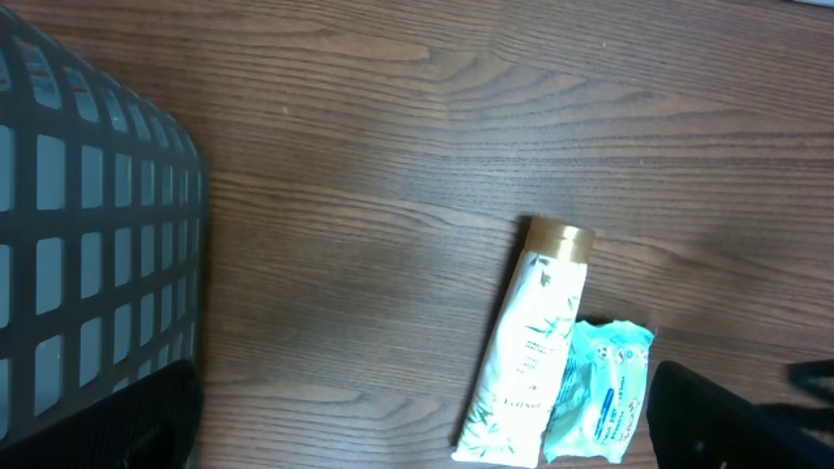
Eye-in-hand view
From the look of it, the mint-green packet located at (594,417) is 329 millimetres from the camera.
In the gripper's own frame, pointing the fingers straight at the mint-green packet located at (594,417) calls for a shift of 138 millimetres to the right and 201 millimetres down.
